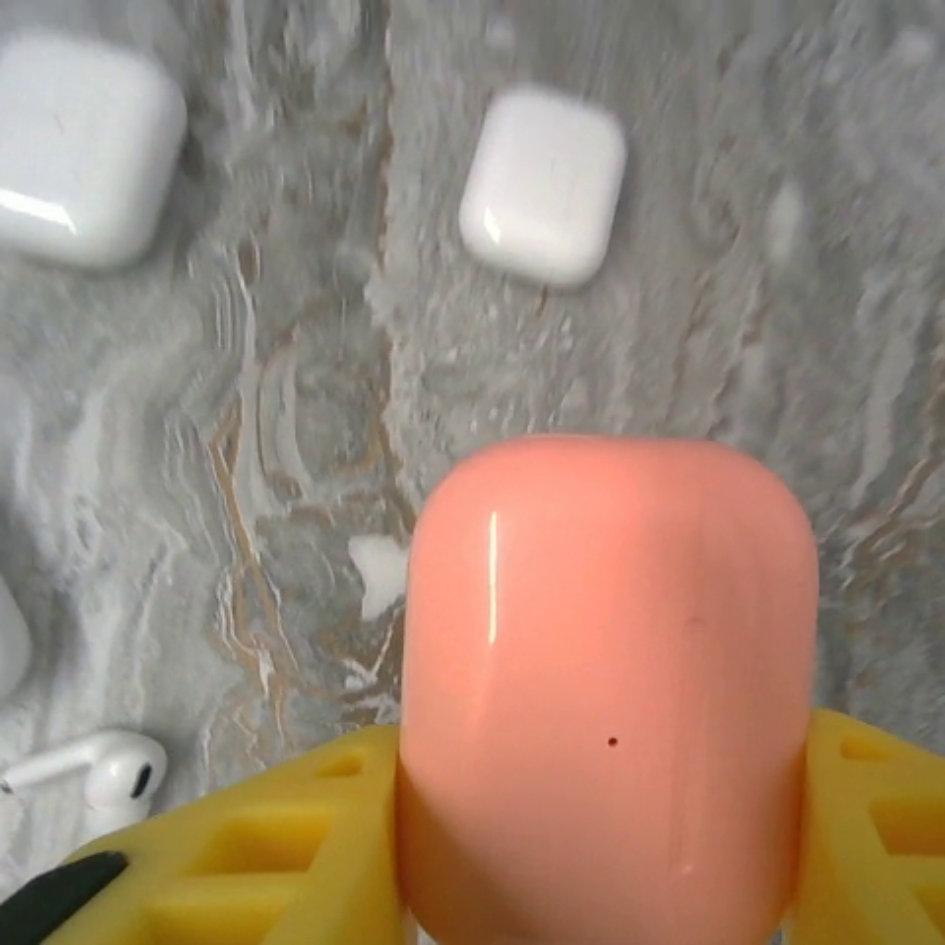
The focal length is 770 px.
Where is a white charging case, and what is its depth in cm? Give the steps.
Pixel: (73, 132)
Edge pixels: (37, 254), (99, 43)
Size in pixels = √((99 - 37)² + (254 - 43)²) = 220 px
Physical size ≈ 5.8 cm
Depth = focal length · physical size / size in pixels = 770 · 5.8 / 220 = 20.3 cm
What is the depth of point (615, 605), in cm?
7.5
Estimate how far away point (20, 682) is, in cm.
17.6
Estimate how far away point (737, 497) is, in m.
0.078
